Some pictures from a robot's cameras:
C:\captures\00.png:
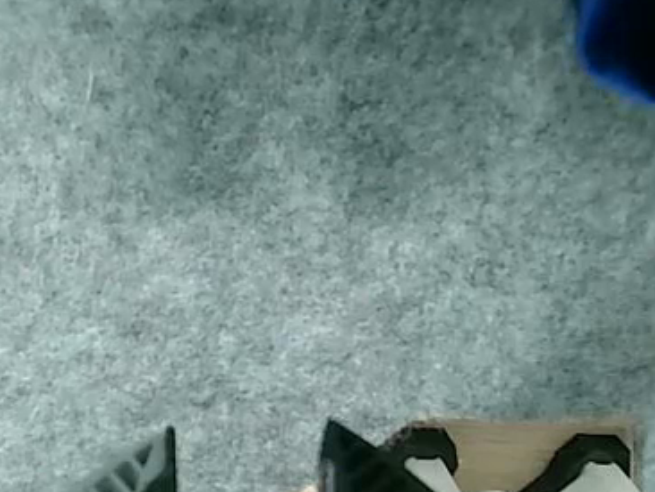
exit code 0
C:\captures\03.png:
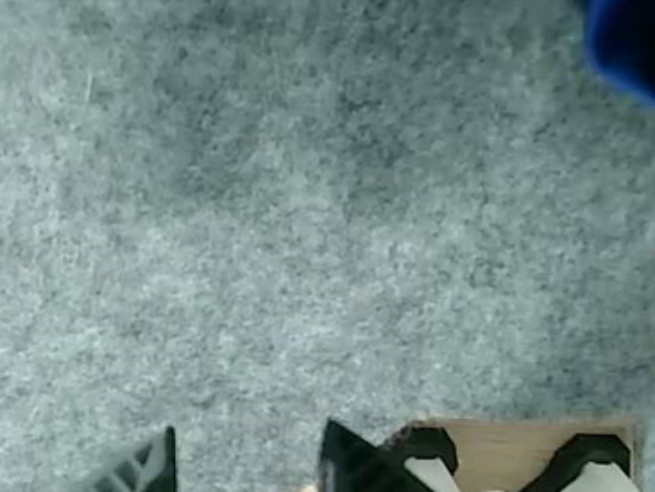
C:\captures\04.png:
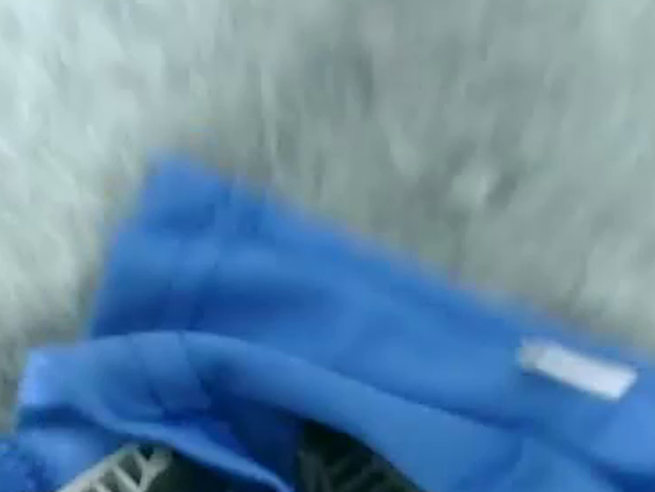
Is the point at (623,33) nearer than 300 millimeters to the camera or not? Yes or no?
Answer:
Yes.
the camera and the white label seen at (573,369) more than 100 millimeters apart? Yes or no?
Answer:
Yes.
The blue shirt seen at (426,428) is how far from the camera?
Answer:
136 millimeters.
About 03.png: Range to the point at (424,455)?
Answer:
206 millimeters.
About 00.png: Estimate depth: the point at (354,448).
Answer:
117 millimeters.
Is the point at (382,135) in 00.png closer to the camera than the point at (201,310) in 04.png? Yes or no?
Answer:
No.
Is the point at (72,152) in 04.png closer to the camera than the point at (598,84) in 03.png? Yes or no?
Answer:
Yes.
